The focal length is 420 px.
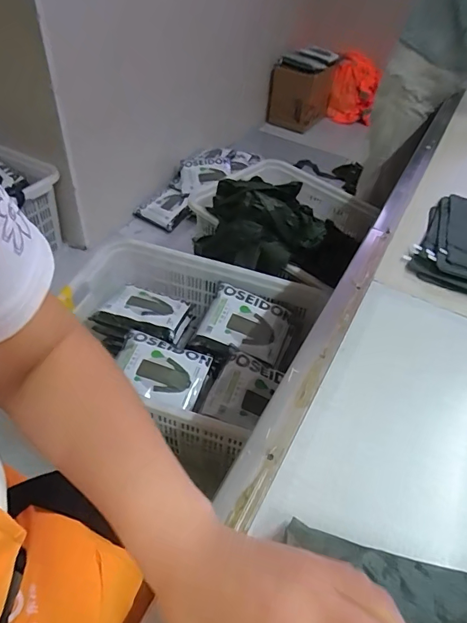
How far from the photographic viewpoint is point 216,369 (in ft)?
4.428

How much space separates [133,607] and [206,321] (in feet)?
3.095

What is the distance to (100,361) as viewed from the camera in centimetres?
31.8

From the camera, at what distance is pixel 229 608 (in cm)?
19.1

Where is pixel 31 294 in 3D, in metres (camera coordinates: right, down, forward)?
(-0.129, -0.011, 0.275)

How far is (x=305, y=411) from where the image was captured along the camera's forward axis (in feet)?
1.829

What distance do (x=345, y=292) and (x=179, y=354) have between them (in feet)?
2.095

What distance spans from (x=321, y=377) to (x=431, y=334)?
218mm

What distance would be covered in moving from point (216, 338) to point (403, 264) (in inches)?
24.85

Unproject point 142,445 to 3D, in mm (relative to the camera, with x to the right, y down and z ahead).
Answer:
(-62, 92, 291)

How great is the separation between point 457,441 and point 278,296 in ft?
2.836

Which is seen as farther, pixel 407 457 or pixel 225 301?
pixel 225 301

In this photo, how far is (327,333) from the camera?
2.193ft

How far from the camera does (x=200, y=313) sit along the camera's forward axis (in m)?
1.543

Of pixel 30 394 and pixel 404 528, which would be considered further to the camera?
pixel 404 528

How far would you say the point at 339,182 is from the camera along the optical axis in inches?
102.56

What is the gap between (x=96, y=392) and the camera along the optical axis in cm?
30.4

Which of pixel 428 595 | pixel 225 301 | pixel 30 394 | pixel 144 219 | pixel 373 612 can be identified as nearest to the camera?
pixel 373 612

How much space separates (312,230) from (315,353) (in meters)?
0.872

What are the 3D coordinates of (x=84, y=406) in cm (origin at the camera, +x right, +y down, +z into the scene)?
(-10.5, 6.7, 29.8)

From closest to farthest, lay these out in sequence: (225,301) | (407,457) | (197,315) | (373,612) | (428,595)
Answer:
(373,612) < (428,595) < (407,457) < (225,301) < (197,315)

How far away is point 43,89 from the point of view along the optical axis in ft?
4.736

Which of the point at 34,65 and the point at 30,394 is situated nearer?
the point at 30,394
